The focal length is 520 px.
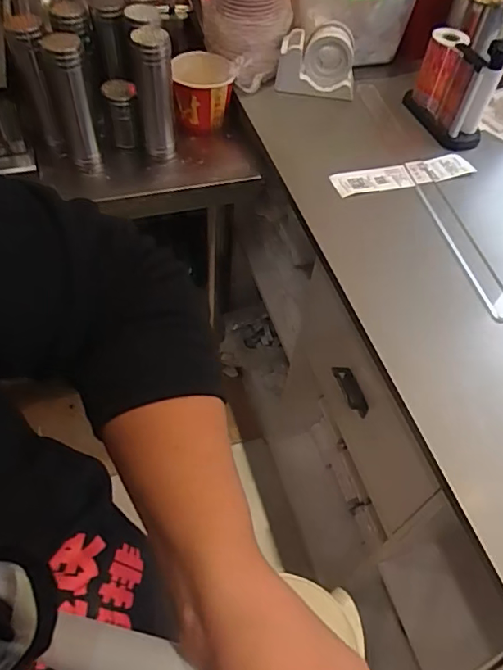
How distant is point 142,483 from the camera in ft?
0.874

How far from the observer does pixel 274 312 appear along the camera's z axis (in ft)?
3.953

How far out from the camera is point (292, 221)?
1118 millimetres

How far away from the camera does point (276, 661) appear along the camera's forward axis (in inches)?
8.16

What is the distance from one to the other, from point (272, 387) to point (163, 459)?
3.894 feet

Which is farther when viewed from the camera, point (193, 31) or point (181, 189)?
point (193, 31)

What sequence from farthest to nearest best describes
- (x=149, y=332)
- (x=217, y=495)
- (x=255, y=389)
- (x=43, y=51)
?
1. (x=255, y=389)
2. (x=43, y=51)
3. (x=149, y=332)
4. (x=217, y=495)

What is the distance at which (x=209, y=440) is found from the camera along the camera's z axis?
27.4cm

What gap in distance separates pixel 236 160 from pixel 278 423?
71.2 cm

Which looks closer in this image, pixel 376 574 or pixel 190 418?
pixel 190 418

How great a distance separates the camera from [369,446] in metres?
0.820

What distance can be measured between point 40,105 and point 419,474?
0.877 meters

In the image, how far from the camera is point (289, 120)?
39.73 inches

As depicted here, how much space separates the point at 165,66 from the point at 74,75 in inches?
5.76

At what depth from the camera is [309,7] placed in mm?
1003

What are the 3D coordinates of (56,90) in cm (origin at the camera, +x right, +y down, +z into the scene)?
(-32.6, -40.8, 86.3)

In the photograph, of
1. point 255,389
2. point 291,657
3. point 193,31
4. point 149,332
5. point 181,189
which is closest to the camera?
point 291,657

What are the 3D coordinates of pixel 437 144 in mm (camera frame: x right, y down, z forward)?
(332, -341, 925)

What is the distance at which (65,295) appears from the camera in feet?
0.917

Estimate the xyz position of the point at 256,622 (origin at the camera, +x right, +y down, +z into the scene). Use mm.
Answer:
(2, 122, 218)

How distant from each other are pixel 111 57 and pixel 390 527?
0.938 m

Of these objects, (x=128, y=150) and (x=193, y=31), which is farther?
(x=193, y=31)

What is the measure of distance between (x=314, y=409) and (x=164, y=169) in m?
0.717
